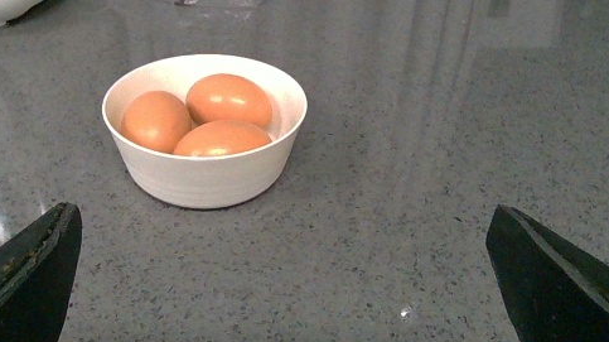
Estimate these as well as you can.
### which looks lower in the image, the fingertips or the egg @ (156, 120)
the fingertips

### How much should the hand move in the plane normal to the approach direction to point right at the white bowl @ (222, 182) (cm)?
left by 1.5 cm; down by 9.3 cm

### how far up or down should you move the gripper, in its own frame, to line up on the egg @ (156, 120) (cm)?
down by 7.9 cm

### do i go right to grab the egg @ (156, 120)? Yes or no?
no

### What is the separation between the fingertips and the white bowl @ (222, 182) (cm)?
16.0 cm

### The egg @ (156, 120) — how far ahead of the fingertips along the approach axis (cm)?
16.6 cm

